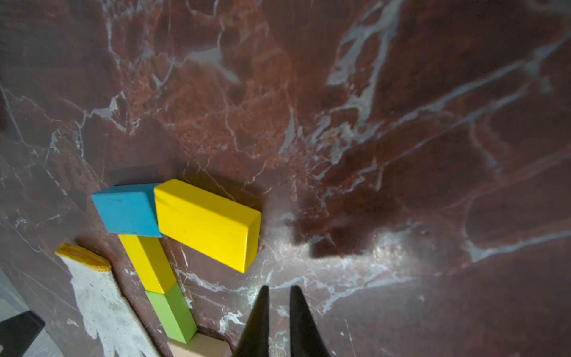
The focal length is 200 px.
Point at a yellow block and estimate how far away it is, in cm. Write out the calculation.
Location: (211, 223)
Endpoints: (194, 249), (216, 194)
Size in pixels = √((216 - 194)² + (249 - 194)²) = 59 px
Physical size ≈ 3.3 cm
Distance = focal length × physical size / size in pixels = 200 × 3.3 / 59 = 11.2 cm
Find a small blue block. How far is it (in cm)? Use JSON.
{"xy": [123, 203], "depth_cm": 12.7}
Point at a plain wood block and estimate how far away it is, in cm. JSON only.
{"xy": [203, 346], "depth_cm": 16.6}
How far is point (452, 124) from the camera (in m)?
0.066
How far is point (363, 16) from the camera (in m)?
0.065
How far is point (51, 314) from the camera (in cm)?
38.2
